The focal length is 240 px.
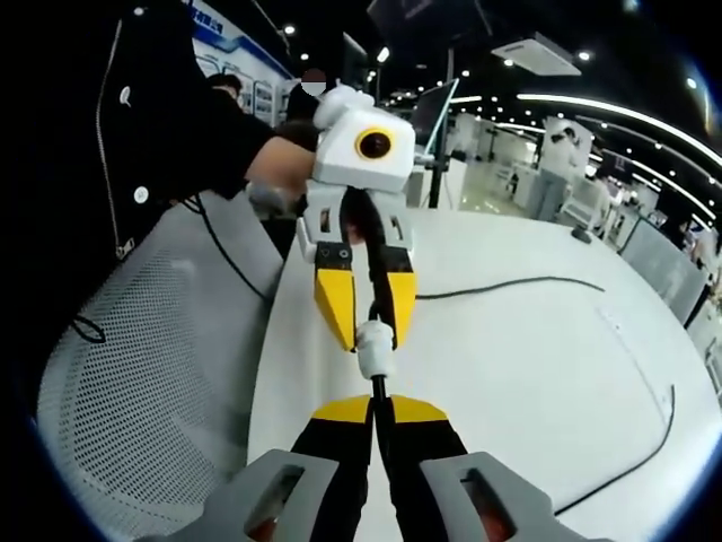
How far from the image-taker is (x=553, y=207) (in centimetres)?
252.7

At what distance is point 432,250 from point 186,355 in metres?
0.42

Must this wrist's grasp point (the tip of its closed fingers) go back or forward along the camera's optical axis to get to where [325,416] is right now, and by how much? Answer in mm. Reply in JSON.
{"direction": "back", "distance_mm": 45}

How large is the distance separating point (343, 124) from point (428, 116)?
61.2 centimetres

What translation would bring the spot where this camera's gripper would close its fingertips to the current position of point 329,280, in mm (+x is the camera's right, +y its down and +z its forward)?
(-28, -61, 19)

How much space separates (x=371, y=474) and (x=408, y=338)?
160mm

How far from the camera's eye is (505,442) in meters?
0.16

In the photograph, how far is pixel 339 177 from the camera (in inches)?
6.75

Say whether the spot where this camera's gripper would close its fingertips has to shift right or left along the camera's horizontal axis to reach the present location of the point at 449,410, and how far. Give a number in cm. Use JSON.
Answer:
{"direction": "right", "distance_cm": 7.2}

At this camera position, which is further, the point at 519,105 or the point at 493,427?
the point at 519,105

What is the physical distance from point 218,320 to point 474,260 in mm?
429

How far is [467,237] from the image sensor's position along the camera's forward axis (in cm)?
51.3

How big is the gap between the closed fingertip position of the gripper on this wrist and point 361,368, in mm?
15

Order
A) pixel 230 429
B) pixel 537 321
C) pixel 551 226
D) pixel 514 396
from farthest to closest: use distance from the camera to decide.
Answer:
pixel 551 226 > pixel 537 321 > pixel 514 396 > pixel 230 429

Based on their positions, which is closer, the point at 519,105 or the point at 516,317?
the point at 516,317

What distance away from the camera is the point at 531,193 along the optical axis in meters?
2.87

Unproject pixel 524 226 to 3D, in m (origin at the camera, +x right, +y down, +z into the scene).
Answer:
(0.488, -0.169, 0.632)

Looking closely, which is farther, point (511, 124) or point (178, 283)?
point (511, 124)

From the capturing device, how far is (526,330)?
0.28 m

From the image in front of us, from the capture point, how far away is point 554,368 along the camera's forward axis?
0.22 meters

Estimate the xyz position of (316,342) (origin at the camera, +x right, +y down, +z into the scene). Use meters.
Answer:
(-0.061, 0.071, 0.259)

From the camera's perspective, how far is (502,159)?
170.76 inches

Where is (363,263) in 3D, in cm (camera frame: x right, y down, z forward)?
(-1.0, -2.7, 39.6)

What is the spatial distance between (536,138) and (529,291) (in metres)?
5.48

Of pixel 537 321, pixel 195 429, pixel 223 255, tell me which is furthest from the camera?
pixel 537 321

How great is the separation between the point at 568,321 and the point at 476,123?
5830 mm

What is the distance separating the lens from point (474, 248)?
0.47 metres
